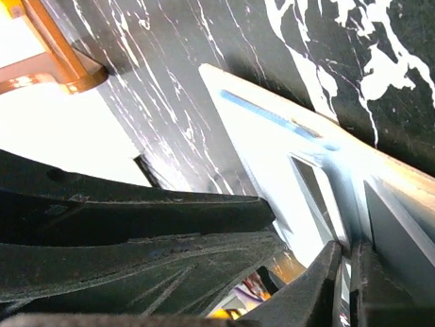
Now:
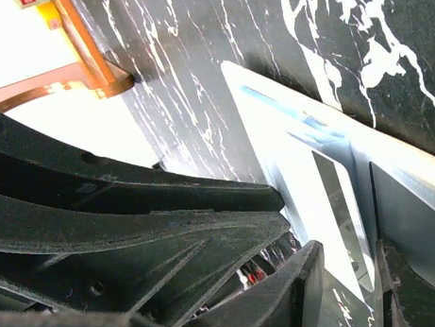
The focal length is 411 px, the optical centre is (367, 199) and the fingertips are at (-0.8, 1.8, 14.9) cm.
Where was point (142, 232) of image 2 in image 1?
[120, 266]
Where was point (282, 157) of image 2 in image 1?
[271, 167]
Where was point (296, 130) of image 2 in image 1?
[286, 144]
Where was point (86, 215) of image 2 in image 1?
[54, 251]
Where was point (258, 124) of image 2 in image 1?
[241, 131]
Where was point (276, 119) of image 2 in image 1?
[262, 127]
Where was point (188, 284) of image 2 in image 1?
[175, 311]
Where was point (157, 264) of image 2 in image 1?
[139, 293]
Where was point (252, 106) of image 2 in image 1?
[234, 112]
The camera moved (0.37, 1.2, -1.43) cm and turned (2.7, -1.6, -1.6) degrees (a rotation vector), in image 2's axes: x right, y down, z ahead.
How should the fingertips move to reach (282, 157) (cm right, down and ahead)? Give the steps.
Match in image 1: (271, 167)
Lens distortion: small
Corrected for the turn = (271, 167) rotated by (-2.7, 1.6, 1.6) degrees = (284, 184)
Shift in y = 184 − 157 = 27 px
Pixels from centre = 184 − 199 = -15 px
Depth = (focal length × move down − pixels from centre × move ahead) / shift = (411 × 1.2 − (-15) × (-1.43)) / 27 = (493.2 − 21.45) / 27 = 471.75 / 27 = 17.5 cm
Right of the camera = (x − centre x) × depth / focal length = (282 − 367) × 17.5 / 411 = -3.6 cm
Down from the camera = (y − centre y) × depth / focal length = (157 − 199) × 17.5 / 411 = -1.8 cm
From the fingertips = (right, down, depth) − fingertips = (-3.6, -1.8, 17.5) − (-0.8, 1.8, 14.9) = (-2.8, -3.6, 2.6) cm
Between the fingers? no
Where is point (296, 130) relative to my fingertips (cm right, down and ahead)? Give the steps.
Match in image 1: (286, 144)
Lens distortion: small
Corrected for the turn = (286, 144) rotated by (-2.7, 1.6, 1.6) degrees = (300, 162)
Shift in y = 162 − 130 = 32 px
Pixels from centre = 162 − 199 = -37 px
Depth = (focal length × move down − pixels from centre × move ahead) / shift = (411 × 1.2 − (-37) × (-1.43)) / 32 = (493.2 − 52.91) / 32 = 440.29 / 32 = 13.8 cm
Right of the camera = (x − centre x) × depth / focal length = (296 − 367) × 13.8 / 411 = -2.4 cm
Down from the camera = (y − centre y) × depth / focal length = (130 − 199) × 13.8 / 411 = -2.3 cm
From the fingertips = (right, down, depth) − fingertips = (-2.4, -2.3, 13.8) − (-0.8, 1.8, 14.9) = (-1.6, -4.1, -1.1) cm
Between the fingers? no
